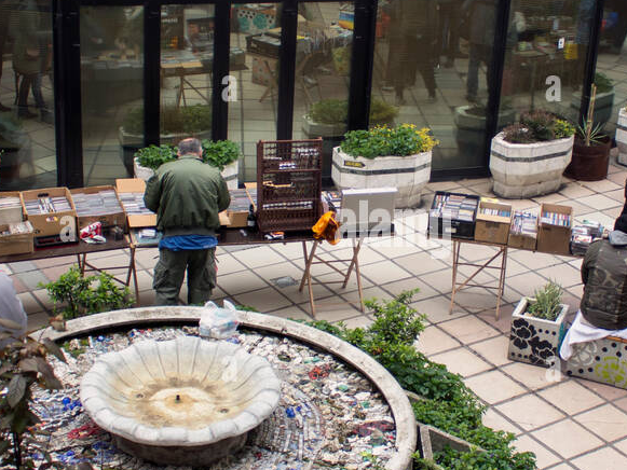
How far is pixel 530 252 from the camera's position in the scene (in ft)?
39.6

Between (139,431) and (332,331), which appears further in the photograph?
(332,331)

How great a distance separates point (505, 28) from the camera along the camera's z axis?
13.4m

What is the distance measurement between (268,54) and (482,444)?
6.06 m

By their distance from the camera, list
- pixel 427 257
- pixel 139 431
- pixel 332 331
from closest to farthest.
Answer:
pixel 139 431 → pixel 332 331 → pixel 427 257

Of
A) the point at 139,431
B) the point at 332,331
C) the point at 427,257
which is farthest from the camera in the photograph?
the point at 427,257

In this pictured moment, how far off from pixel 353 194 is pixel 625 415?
3.24 meters

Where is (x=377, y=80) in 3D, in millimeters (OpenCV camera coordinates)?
(736, -1773, 13226)

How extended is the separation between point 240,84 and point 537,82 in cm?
382

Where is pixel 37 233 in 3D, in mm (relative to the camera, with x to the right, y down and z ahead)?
(-2317, -9, 9857)

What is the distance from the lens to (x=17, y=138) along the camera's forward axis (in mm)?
12101

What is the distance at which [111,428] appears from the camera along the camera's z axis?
6950mm

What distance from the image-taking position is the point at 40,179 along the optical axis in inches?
484

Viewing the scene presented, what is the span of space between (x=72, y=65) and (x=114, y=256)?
202 cm

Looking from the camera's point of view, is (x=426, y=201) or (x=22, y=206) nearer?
(x=22, y=206)

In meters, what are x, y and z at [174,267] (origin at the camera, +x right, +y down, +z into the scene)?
(-1.17, 0.28, 9.78)

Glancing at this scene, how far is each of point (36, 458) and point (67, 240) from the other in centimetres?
296

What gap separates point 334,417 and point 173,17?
18.5ft

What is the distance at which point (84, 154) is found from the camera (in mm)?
12285

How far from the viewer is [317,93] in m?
13.0

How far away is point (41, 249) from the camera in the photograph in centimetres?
985

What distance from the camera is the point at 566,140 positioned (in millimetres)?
13451

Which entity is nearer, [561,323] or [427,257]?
[561,323]
